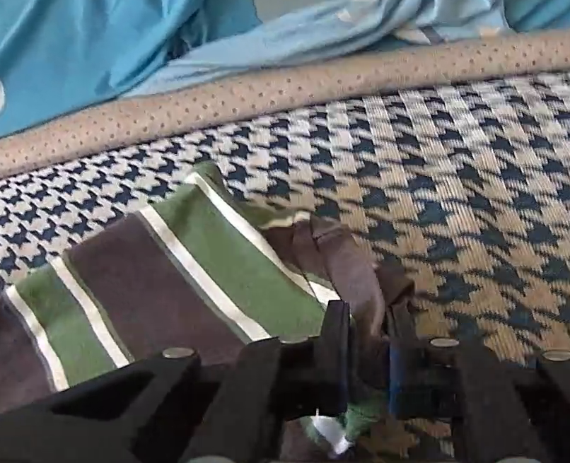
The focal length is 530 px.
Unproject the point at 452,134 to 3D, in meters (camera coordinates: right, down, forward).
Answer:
(0.095, -0.055, 0.287)

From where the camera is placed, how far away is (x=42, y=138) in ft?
1.215

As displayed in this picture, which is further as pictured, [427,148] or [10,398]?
[427,148]

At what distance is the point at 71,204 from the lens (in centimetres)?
32.4

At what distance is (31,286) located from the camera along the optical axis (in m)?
0.230

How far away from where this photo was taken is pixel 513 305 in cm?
19.5

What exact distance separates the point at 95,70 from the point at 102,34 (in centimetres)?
2.7

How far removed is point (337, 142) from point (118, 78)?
0.180m

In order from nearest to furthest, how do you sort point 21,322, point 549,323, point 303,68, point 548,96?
point 549,323 < point 21,322 < point 548,96 < point 303,68

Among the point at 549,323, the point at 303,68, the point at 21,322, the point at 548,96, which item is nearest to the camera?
the point at 549,323

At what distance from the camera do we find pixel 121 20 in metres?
0.356

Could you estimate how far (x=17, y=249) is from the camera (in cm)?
30.4

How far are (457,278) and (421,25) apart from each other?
210 millimetres

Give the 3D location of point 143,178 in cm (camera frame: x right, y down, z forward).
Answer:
(-9.0, -3.2, 32.5)

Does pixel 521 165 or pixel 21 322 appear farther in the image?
pixel 521 165

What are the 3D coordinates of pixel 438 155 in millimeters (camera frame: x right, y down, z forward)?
(83, -41, 275)

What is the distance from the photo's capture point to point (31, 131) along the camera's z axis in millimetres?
375

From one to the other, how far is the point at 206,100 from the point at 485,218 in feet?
0.678

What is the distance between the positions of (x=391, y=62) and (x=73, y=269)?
0.774ft

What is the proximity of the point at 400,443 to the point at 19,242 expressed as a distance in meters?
0.259

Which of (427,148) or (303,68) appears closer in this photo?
(427,148)

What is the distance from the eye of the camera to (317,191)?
278 millimetres

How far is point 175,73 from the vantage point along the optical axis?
357mm
